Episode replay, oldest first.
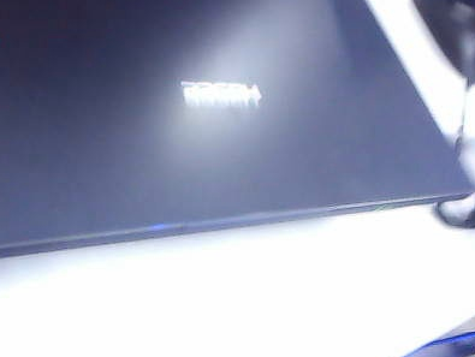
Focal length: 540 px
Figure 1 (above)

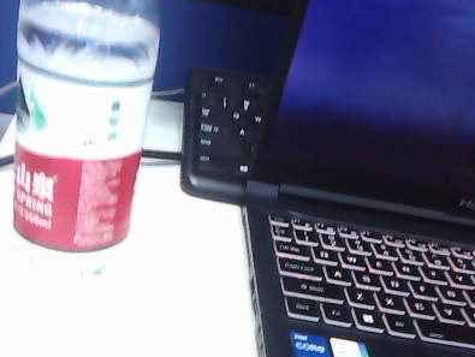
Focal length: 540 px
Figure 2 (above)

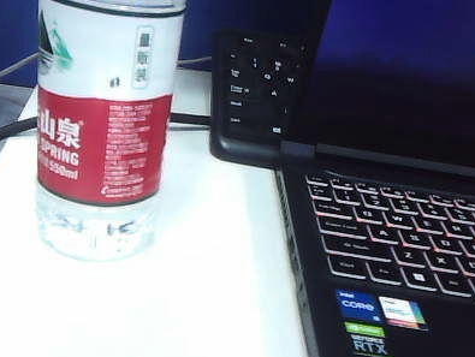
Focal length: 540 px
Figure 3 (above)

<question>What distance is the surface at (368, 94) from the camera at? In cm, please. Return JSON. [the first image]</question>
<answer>{"estimate_cm": 36}</answer>
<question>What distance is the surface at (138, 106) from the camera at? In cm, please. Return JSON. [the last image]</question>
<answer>{"estimate_cm": 24}</answer>
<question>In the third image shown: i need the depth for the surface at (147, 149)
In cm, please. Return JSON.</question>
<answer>{"estimate_cm": 25}</answer>
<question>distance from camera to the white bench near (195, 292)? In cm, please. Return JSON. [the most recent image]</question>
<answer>{"estimate_cm": 27}</answer>
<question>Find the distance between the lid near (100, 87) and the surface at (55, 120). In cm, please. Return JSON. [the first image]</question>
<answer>{"estimate_cm": 3}</answer>
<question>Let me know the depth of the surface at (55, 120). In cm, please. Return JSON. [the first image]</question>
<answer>{"estimate_cm": 23}</answer>
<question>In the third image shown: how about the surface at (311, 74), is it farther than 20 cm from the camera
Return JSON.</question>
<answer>{"estimate": true}</answer>
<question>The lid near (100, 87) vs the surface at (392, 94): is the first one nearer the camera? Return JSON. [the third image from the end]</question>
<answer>{"estimate": true}</answer>
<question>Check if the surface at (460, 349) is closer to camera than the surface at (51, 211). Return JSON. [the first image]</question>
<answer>{"estimate": false}</answer>
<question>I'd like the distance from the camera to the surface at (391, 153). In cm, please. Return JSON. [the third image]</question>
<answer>{"estimate_cm": 40}</answer>
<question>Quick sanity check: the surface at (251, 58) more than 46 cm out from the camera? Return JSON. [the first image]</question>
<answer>{"estimate": false}</answer>
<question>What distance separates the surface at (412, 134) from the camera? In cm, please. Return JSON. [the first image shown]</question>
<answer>{"estimate_cm": 36}</answer>
